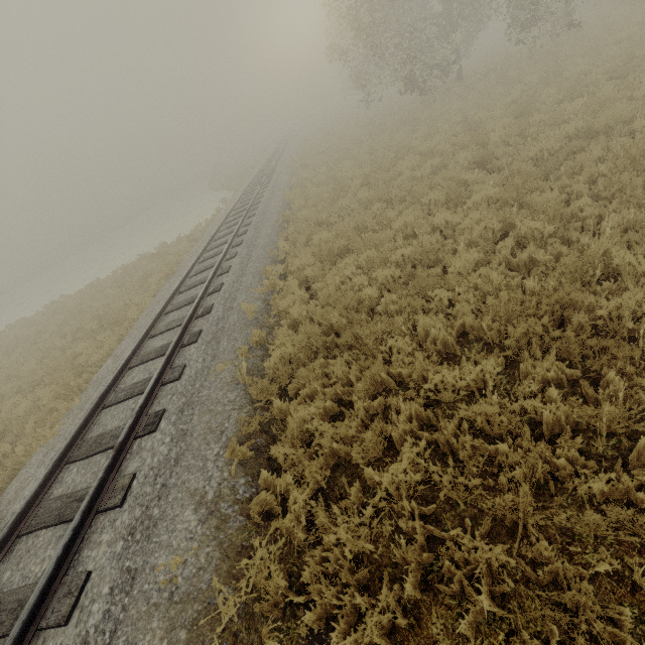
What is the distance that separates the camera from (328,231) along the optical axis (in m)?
10.6

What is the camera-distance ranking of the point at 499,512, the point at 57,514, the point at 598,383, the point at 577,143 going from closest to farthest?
the point at 499,512 < the point at 598,383 < the point at 57,514 < the point at 577,143

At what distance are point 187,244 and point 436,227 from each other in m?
14.1

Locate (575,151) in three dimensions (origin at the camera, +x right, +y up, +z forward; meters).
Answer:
(5.97, 4.03, 7.60)

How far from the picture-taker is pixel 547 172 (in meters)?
7.72

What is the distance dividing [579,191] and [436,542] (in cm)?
694

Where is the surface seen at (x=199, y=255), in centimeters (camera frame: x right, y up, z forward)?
(-503, 273, 1315)

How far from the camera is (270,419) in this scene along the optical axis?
529cm

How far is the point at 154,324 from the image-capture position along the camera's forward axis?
30.6 ft

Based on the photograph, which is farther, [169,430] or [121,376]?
[121,376]

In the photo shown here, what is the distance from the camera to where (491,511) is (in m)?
2.93

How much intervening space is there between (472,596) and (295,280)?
21.9 ft

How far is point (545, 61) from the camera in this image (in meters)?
15.2

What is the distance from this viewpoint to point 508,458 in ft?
10.4

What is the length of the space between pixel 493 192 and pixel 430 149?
20.8 ft

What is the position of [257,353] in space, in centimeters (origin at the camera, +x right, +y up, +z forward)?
(-131, -62, 650)

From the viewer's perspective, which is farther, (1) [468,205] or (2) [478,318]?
(1) [468,205]

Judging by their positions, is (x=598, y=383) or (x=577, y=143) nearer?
(x=598, y=383)

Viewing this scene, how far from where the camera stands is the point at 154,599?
3.44 metres

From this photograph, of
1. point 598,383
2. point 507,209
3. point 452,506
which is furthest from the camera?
point 507,209

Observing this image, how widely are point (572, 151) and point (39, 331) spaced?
2266 cm
